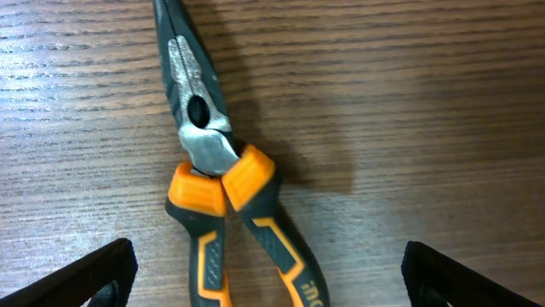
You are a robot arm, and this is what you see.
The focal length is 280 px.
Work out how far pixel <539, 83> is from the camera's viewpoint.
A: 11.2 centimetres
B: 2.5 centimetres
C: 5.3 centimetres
A: 11.2 centimetres
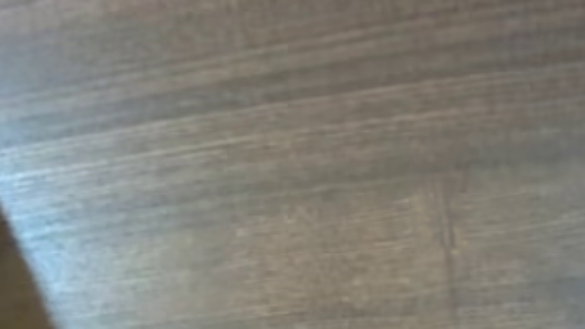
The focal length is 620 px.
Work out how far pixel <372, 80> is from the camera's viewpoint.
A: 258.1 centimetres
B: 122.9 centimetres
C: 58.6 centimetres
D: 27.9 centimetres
D: 27.9 centimetres
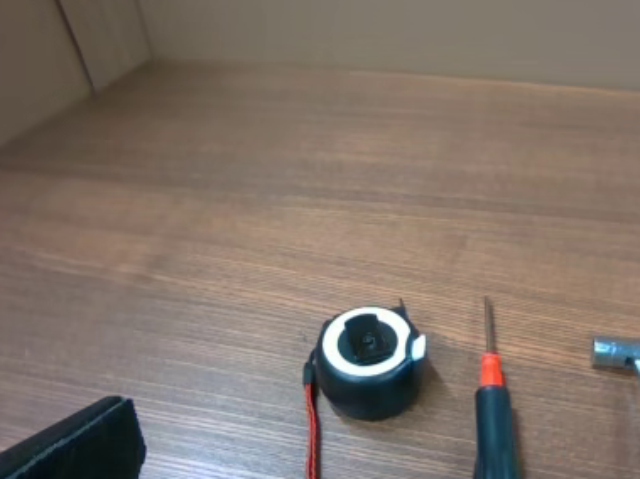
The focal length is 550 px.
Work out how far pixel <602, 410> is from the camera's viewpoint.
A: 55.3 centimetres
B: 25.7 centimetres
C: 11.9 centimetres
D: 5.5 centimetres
B: 25.7 centimetres
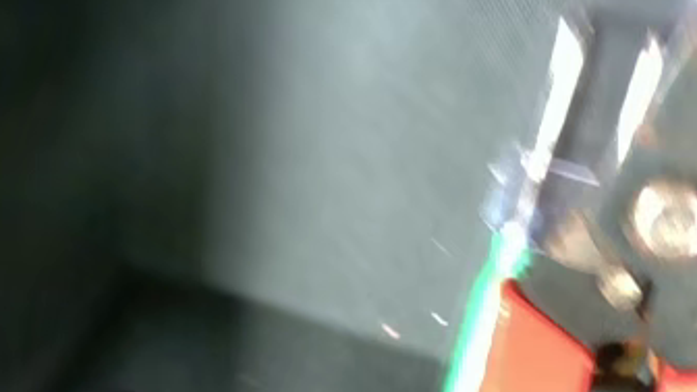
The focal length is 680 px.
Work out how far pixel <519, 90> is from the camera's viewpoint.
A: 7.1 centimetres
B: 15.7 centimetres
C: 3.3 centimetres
B: 15.7 centimetres
